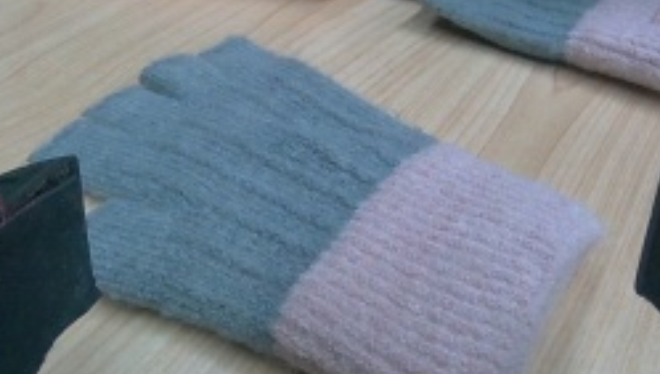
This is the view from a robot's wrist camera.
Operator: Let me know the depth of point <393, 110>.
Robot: Around 0.211 meters.
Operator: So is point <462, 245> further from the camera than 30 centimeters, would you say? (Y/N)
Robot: N.
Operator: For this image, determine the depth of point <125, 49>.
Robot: Around 0.238 meters.
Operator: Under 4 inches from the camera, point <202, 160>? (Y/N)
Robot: N.
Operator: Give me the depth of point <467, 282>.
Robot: Around 0.134 meters.
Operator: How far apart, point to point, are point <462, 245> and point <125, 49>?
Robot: Around 0.169 meters.
